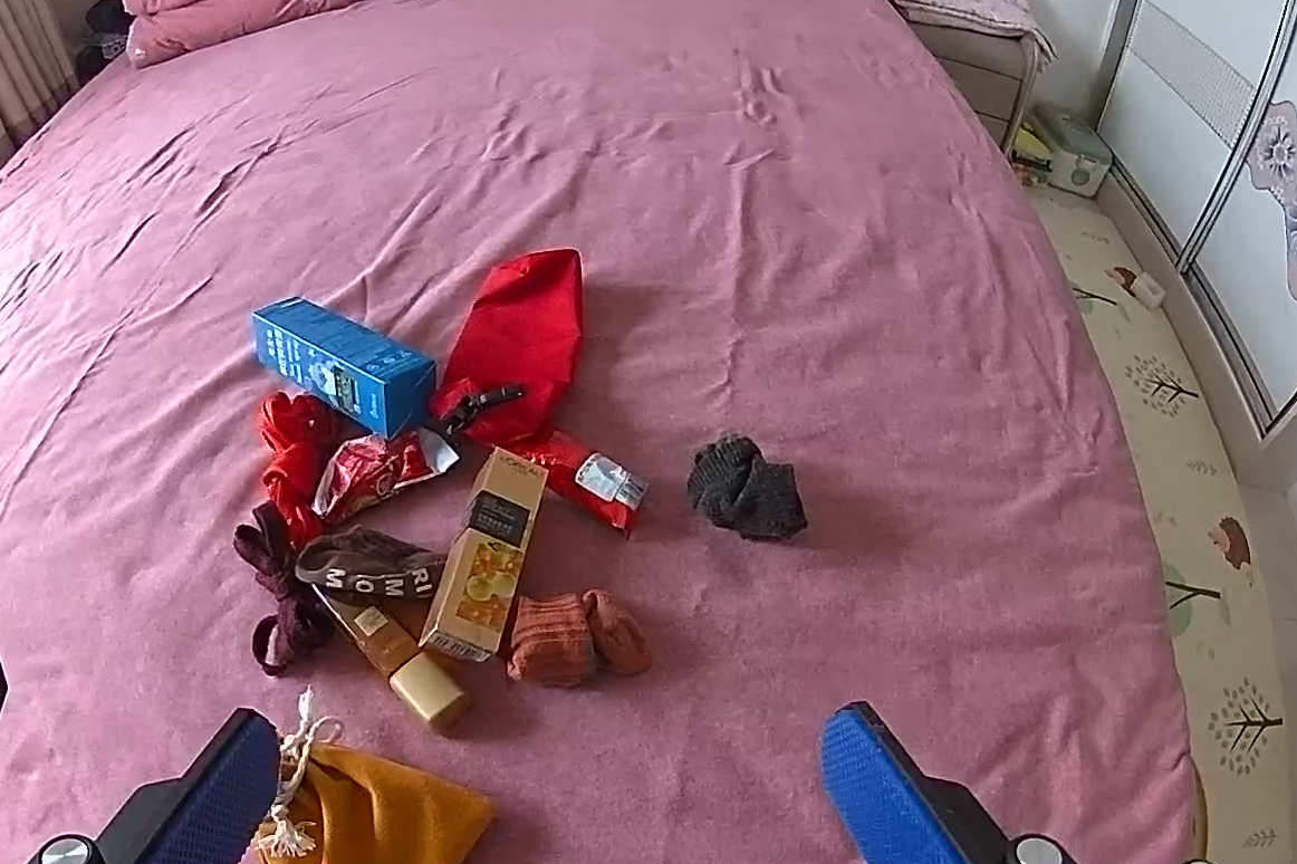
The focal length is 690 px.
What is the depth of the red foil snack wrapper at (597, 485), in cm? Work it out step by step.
Physical span: about 8.8 cm
Edge pixels: (526, 440), (637, 511)
Apparent span = sqrt((637 - 526)^2 + (511 - 440)^2) = 132 px
Distance from the camera = focal length * physical span / apparent span = 690 * 8.8 / 132 = 46.0 cm
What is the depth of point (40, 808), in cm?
36.0
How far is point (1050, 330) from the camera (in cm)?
48.8
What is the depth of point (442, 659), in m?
0.396
